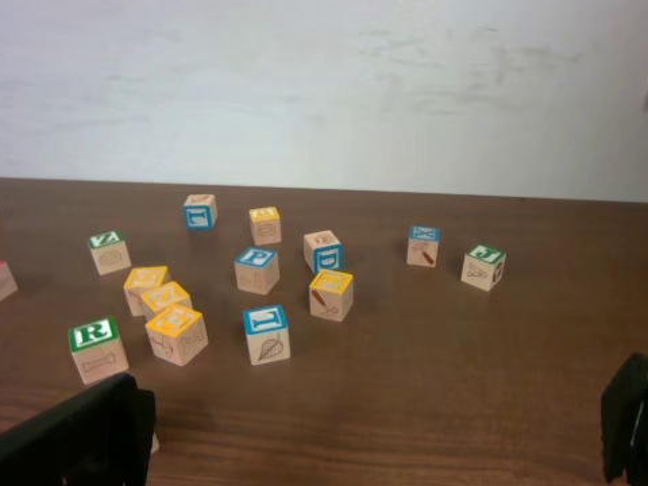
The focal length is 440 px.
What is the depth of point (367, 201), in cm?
60.1
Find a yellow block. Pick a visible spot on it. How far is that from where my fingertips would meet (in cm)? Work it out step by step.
Where the fingertips would meet: pixel (354, 402), depth ~ 9.5 cm
Yellow block: pixel (330, 281), depth ~ 37.6 cm
Forward = object depth - fingertip depth = 37.6 - 9.5 = 28.1 cm
Right of the fingertips ~ -2.1 cm
Down from the fingertips ~ -0.1 cm
Total distance = sqrt(forward**2 + right**2 + down**2) = sqrt(28.1**2 + (-2.1)**2 + (-0.1)**2) = 28.2 cm
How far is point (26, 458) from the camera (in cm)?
6.0
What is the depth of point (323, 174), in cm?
62.6
